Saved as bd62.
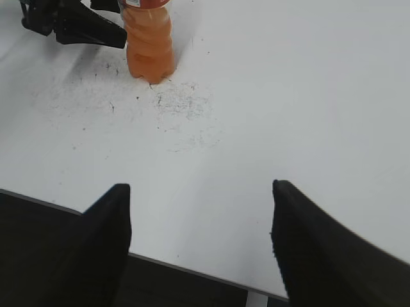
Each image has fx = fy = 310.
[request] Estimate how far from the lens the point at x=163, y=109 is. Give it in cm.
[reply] It's roughly 40.5 centimetres from the lens.
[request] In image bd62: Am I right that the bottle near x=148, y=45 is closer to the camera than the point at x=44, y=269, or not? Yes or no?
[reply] no
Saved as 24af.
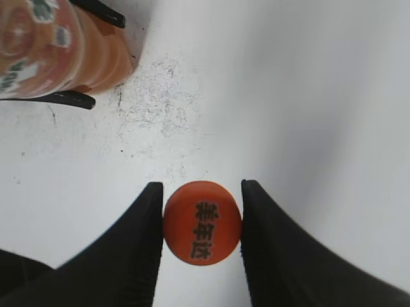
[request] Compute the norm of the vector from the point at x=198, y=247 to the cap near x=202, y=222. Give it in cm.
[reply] I get 0.9 centimetres.
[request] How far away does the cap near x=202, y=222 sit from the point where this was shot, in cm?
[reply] I'd estimate 11.0 centimetres.
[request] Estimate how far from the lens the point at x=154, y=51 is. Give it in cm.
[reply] The depth is 26.0 centimetres.
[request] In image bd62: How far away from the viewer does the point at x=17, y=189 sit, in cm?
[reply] Somewhere near 33.3 centimetres.
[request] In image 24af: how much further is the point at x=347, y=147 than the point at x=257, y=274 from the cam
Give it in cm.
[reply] About 16.8 centimetres further away.
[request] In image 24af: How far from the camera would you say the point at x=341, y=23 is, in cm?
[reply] It's about 24.7 centimetres away.
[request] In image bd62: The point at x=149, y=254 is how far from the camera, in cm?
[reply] 30.8 centimetres or so.
